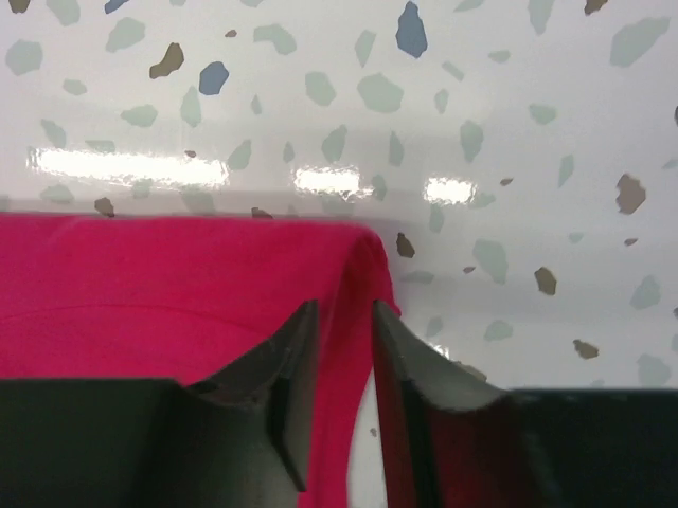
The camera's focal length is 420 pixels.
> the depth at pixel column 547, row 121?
176 mm
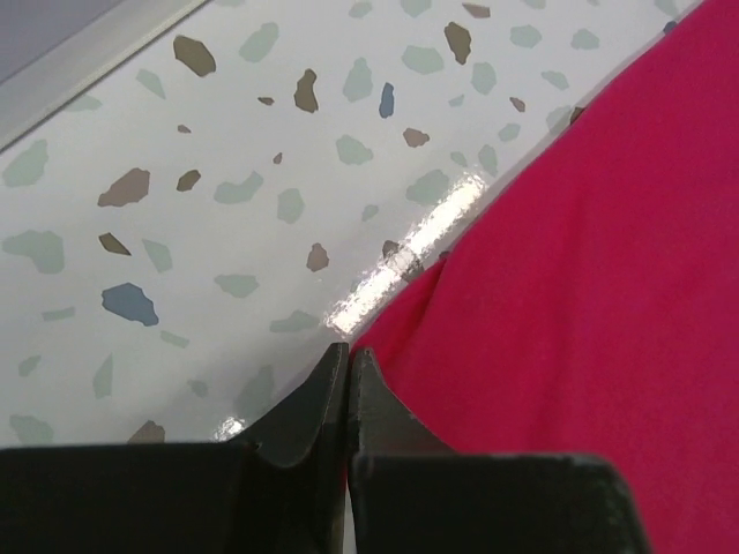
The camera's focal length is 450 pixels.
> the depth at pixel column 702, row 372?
192 mm
